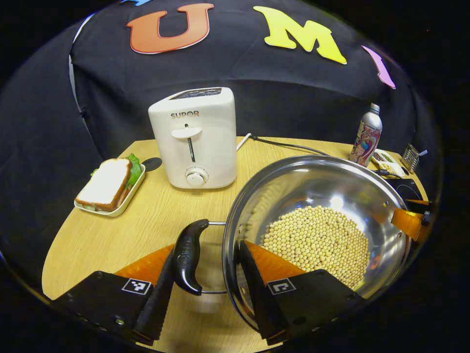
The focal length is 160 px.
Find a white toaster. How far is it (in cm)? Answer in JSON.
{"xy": [195, 139], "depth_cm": 18.5}
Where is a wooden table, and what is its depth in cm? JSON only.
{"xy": [122, 235], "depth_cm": 18.8}
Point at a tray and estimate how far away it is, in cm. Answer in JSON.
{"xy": [125, 205], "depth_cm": 22.2}
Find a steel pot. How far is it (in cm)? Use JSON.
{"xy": [317, 181], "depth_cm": 18.5}
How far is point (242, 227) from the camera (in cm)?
14.7
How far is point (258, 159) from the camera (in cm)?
31.5
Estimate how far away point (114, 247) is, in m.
0.171
